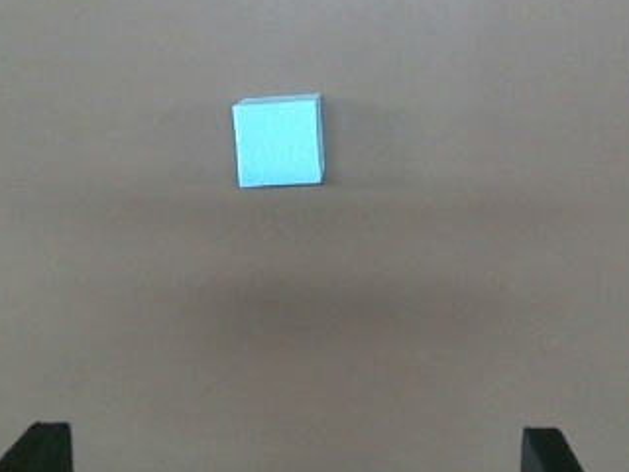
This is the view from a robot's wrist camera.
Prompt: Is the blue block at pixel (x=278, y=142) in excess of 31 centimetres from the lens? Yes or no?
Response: yes

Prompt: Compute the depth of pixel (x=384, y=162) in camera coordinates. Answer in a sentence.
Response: The scene depth at pixel (x=384, y=162) is 60.5 centimetres.

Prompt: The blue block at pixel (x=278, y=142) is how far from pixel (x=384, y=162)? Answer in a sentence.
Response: As the crow flies, pixel (x=384, y=162) to the blue block at pixel (x=278, y=142) is 10.3 centimetres.

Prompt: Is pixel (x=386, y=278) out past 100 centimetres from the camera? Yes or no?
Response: no

